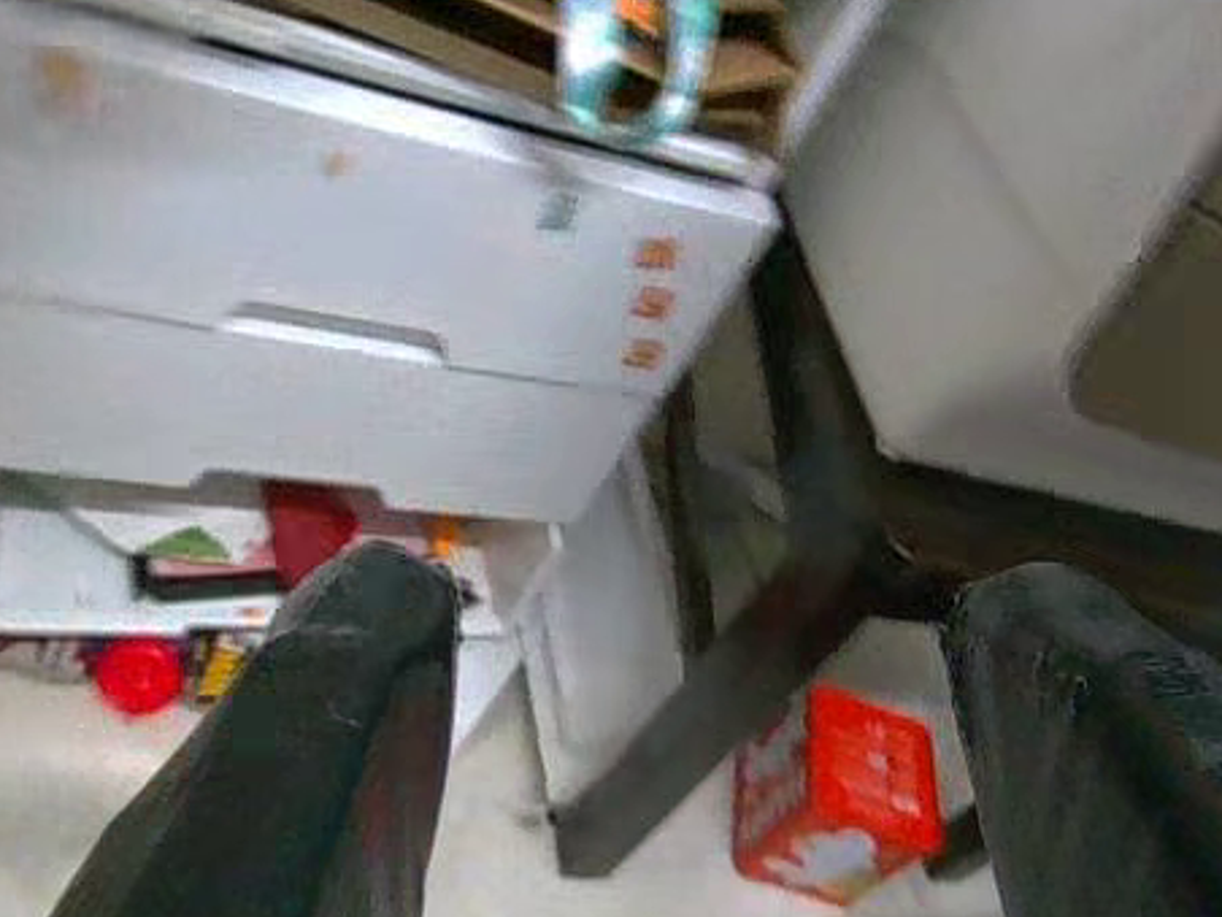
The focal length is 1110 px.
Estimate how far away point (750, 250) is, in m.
0.568
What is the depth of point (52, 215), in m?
0.488
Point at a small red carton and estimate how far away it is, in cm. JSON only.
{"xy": [834, 788], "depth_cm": 81.6}
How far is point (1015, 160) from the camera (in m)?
0.462
